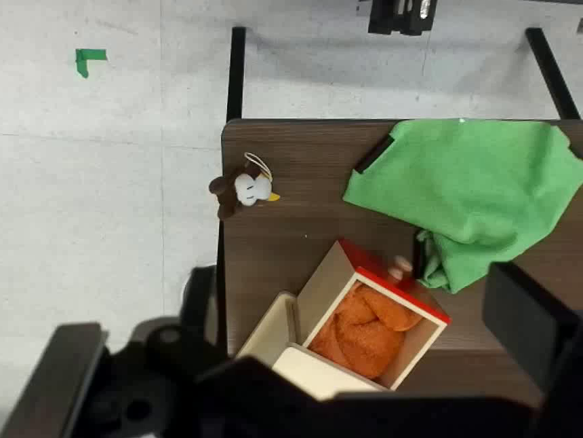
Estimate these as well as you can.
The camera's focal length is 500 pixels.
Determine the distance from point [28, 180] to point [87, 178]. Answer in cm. About 15.6 cm
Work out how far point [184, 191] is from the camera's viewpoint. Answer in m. About 1.313 m
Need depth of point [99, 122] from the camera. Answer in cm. About 124.0 cm
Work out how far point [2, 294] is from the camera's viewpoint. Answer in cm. About 140.8 cm
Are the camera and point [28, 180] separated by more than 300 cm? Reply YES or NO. NO
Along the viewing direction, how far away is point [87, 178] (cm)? About 129.2 cm
